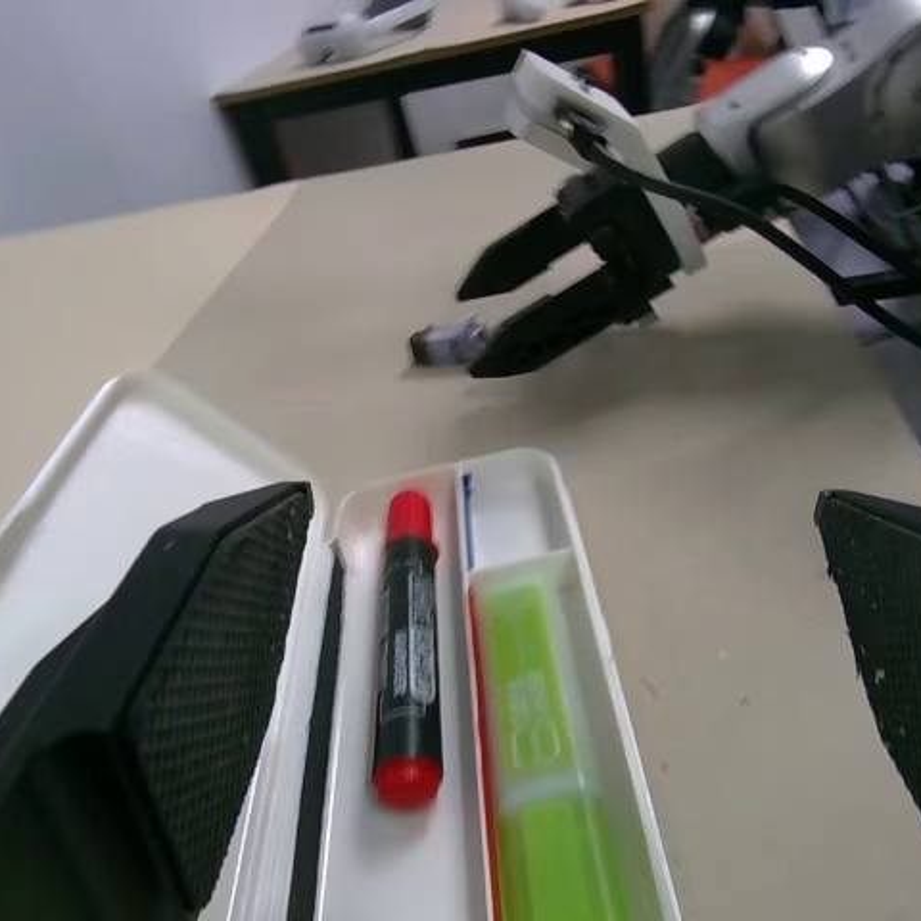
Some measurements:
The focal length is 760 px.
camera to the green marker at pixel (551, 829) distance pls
18 centimeters
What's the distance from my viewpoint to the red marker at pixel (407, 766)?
20 centimeters
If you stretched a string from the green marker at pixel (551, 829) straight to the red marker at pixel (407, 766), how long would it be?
4 centimeters
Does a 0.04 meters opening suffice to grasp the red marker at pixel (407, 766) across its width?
yes
